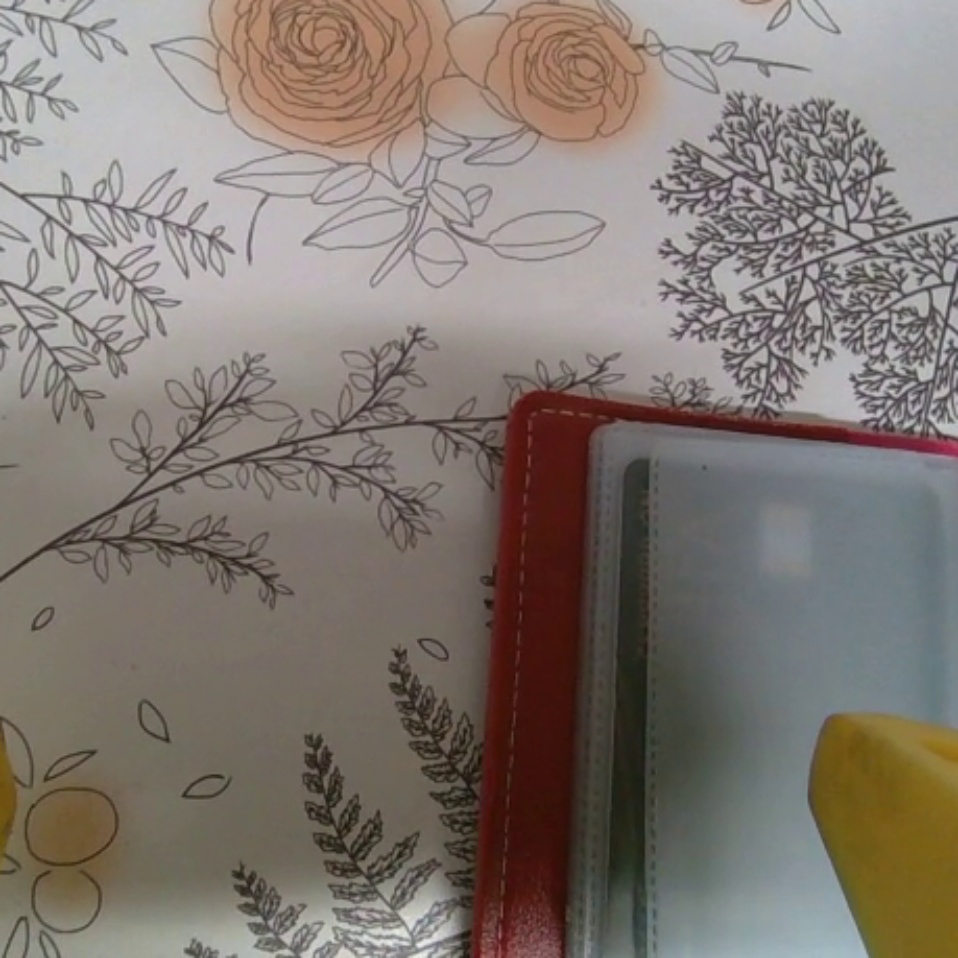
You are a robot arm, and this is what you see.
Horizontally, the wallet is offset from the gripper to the right.
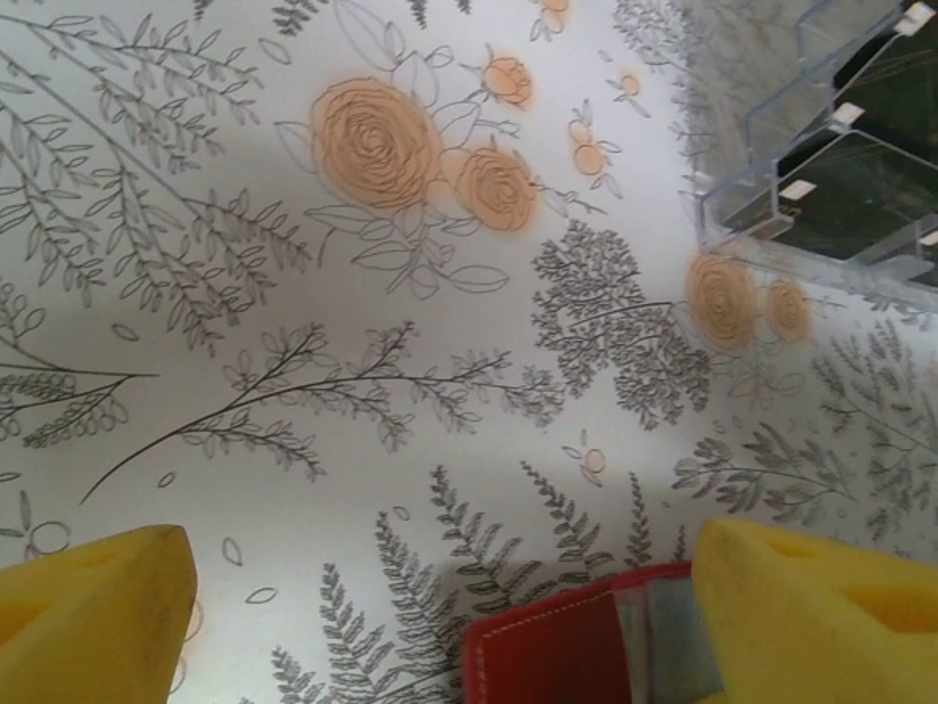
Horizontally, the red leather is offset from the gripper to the right.
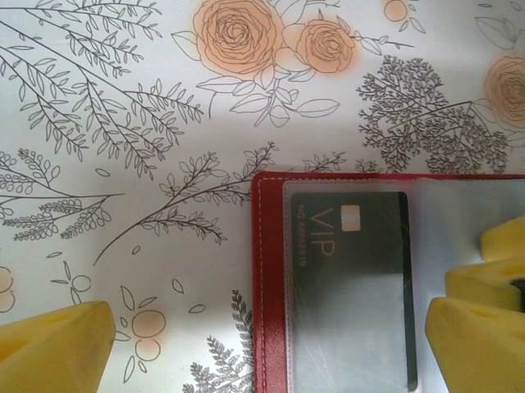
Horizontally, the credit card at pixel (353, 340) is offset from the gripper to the right.
